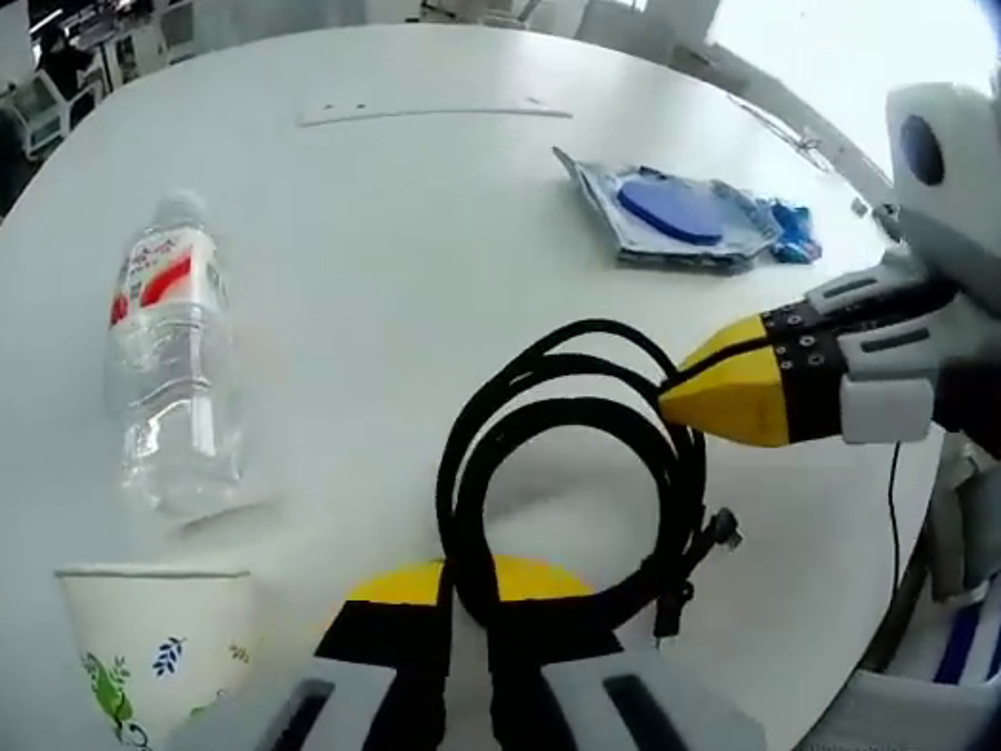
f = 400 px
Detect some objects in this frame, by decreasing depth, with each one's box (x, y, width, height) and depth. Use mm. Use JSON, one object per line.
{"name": "white plastic strip", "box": [299, 95, 275, 33], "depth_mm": 310}
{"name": "clear plastic bottle", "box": [107, 193, 139, 331], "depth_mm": 110}

